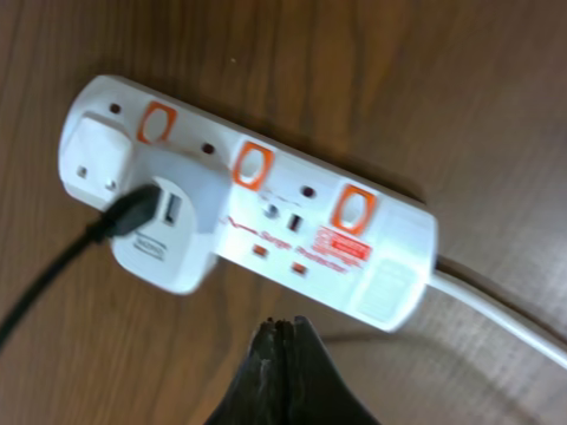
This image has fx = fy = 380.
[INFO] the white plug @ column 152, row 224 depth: 17.1 cm
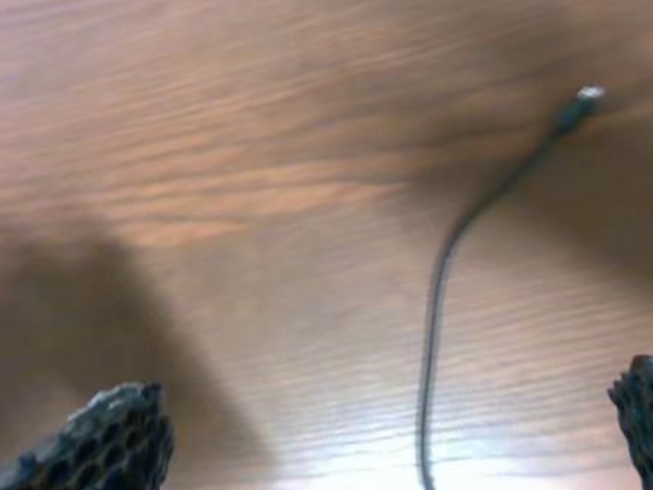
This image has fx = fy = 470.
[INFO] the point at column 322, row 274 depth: 27.9 cm
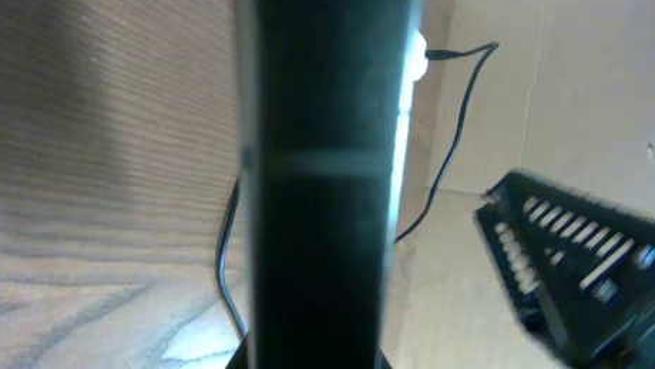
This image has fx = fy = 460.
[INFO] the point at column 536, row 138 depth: 85.9 cm
